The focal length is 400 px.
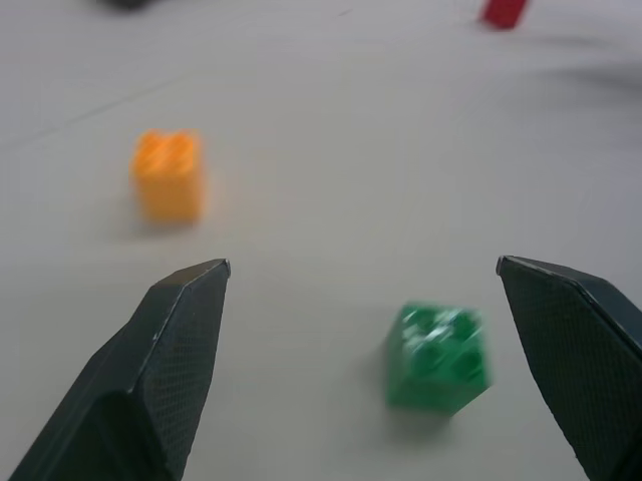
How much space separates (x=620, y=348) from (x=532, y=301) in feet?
0.08

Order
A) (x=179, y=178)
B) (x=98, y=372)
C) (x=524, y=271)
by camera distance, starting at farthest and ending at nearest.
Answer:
(x=179, y=178), (x=524, y=271), (x=98, y=372)

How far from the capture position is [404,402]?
148mm

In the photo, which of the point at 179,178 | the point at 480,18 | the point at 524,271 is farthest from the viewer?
the point at 480,18

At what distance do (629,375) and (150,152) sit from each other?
0.19 metres

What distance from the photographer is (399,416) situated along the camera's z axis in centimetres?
14.8

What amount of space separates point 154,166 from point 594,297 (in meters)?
0.18

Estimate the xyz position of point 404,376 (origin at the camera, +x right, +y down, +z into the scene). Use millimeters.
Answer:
(29, 46, 136)

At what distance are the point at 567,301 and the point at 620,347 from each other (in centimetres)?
1.3

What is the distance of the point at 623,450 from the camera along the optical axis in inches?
2.38

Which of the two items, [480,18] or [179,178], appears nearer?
[179,178]

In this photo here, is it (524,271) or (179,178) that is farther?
(179,178)

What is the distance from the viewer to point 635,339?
0.06 meters

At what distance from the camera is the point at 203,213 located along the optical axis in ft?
0.68

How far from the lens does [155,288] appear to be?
7.4 centimetres

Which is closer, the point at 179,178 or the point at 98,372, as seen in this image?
the point at 98,372

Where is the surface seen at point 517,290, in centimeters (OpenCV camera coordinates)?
(4.6, 1.1, 9.2)

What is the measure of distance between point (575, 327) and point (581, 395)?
0.039 ft

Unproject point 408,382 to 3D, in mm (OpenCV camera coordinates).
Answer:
(30, 49, 136)

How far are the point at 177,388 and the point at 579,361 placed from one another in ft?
0.23

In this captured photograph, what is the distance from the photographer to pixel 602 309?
0.07 meters

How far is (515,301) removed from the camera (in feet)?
0.30

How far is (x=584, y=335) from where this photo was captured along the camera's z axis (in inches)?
2.70
